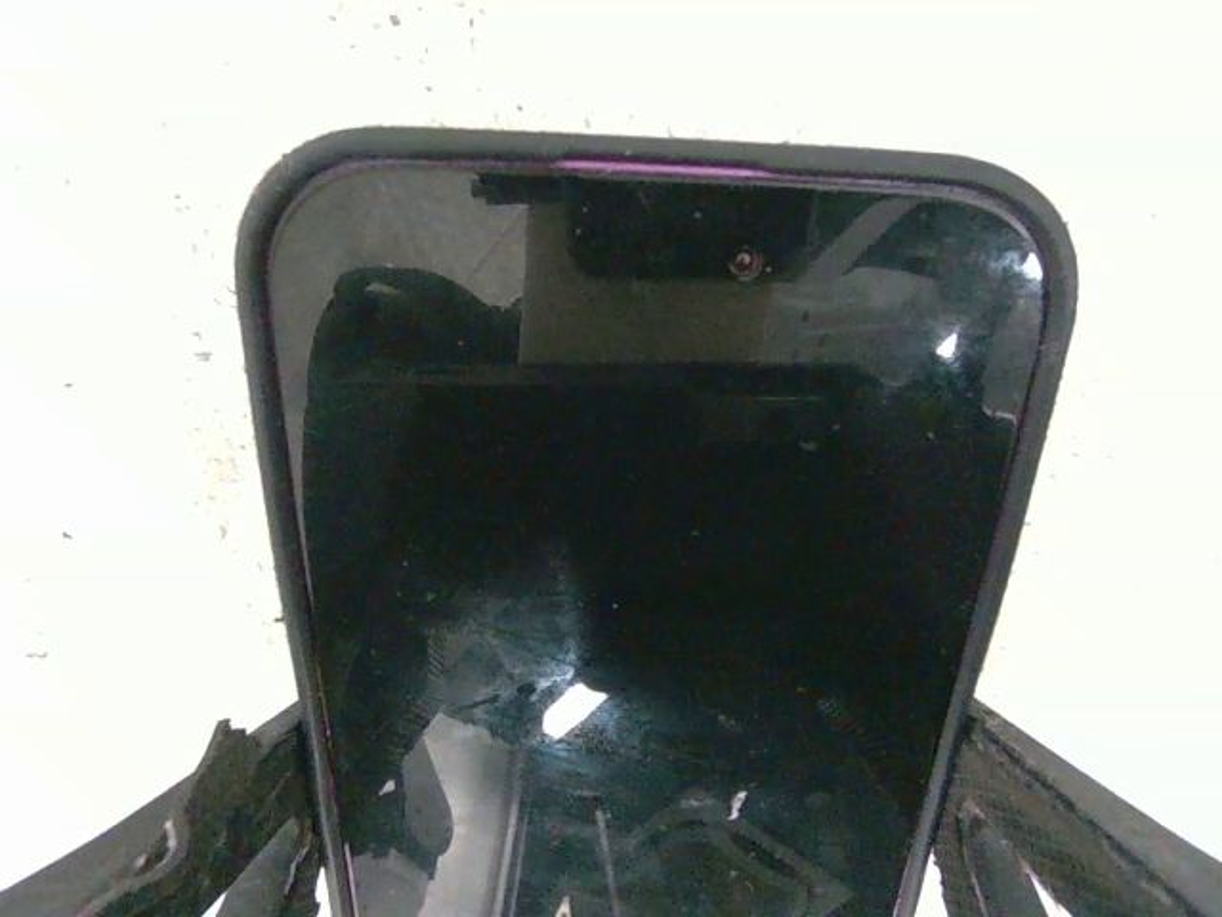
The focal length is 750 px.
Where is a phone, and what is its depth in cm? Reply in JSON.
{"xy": [646, 453], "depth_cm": 7.4}
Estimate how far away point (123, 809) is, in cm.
10.4
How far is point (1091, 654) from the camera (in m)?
0.090
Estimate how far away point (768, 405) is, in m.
0.073
